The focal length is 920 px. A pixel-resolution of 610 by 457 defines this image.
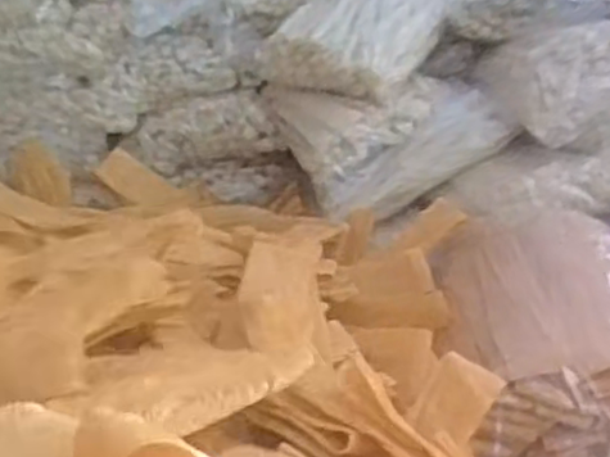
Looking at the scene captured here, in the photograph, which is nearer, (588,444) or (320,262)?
(588,444)

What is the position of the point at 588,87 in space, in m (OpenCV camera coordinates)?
(0.468, -0.232, 1.512)

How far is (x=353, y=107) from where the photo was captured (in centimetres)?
162.7

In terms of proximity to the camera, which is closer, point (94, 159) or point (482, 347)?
point (482, 347)

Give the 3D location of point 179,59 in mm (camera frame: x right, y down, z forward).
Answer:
(-236, -317, 1764)

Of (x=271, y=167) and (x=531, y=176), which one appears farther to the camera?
(x=271, y=167)

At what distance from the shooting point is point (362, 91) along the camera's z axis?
5.263 feet

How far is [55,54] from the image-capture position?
1.71 m

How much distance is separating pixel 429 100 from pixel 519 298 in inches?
23.01

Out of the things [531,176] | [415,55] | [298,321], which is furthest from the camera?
[415,55]

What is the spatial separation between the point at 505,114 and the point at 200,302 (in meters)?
0.70

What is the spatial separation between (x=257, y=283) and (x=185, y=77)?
75.6 cm

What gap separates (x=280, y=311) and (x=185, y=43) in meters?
0.83

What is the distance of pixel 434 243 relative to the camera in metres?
1.48

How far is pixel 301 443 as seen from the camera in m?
0.90

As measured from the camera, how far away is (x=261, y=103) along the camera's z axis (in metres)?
1.77

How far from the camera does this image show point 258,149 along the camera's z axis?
5.860 ft

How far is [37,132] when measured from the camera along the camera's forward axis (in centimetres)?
172.3

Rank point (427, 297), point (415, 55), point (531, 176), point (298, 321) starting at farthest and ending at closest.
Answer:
point (415, 55) > point (531, 176) > point (427, 297) > point (298, 321)

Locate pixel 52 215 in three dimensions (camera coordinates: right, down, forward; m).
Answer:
(-0.391, -0.020, 1.451)

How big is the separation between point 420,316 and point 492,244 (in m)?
0.16

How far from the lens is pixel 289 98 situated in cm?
171.7

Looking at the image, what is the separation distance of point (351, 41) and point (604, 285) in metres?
0.67
